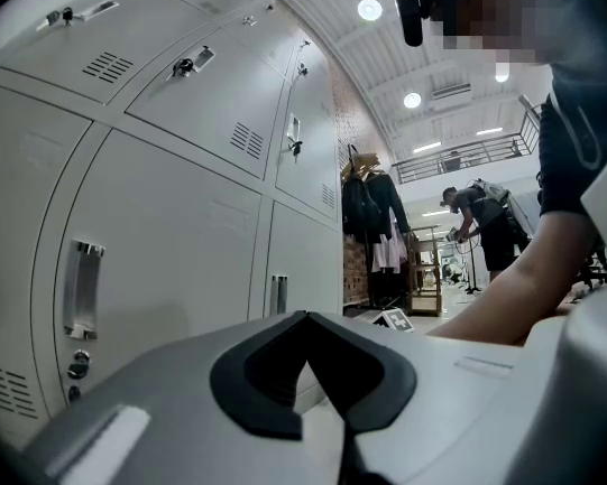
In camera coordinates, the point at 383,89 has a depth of 2.92 metres.
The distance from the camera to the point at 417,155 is 3.87 metres.
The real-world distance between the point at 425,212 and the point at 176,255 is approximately 4.74 metres.
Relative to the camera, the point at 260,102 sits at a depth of 0.33 metres.
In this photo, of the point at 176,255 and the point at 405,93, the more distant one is the point at 405,93.
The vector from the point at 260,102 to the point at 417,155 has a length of 5.30 metres.
